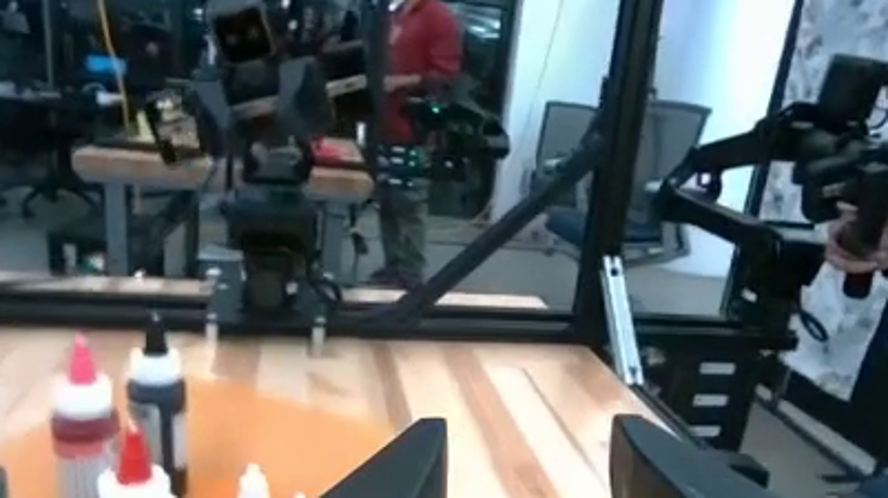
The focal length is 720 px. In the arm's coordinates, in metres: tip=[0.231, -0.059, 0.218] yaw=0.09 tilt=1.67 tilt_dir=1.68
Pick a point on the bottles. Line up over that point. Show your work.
Bottles: at (89, 443)
Spot straight below the gripper: below the image
Gap right in the image ≈ -0.206 m
Gap up in the image ≈ 0.259 m
Image right, in the arm's axes = (cos(yaw), sin(yaw)) = (cos(0.09), sin(0.09)) = (0.996, 0.090)
Image up, in the arm's axes = (-sin(yaw), cos(yaw)) = (-0.090, 0.996)
Move = gap right × image right + gap up × image up = -0.206 × (0.996, 0.090) + 0.259 × (-0.090, 0.996) = (-0.228, 0.239) m
Goal = tip + move = (0.231, -0.059) + (-0.228, 0.239) = (0.003, 0.180) m
Length of the move = √((-0.228)² + 0.239²) = 0.330 m
Lined up already (within 0.02 m)? 0.330 ≥ 0.02, so no
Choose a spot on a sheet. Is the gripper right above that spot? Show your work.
Sheet: at (319, 443)
Spot straight below the gripper: below the image
Gap right in the image ≈ -0.095 m
Gap up in the image ≈ 0.337 m
Image right, in the arm's axes = (cos(yaw), sin(yaw)) = (cos(0.09), sin(0.09)) = (0.996, 0.090)
Image up, in the arm's axes = (-sin(yaw), cos(yaw)) = (-0.090, 0.996)
Move = gap right × image right + gap up × image up = -0.095 × (0.996, 0.090) + 0.337 × (-0.090, 0.996) = (-0.125, 0.327) m
Goal = tip + move = (0.231, -0.059) + (-0.125, 0.327) = (0.106, 0.268) m
Length of the move = √((-0.125)² + 0.327²) = 0.350 m
Lined up (within 0.02 m)? 0.350 ≥ 0.02, so no
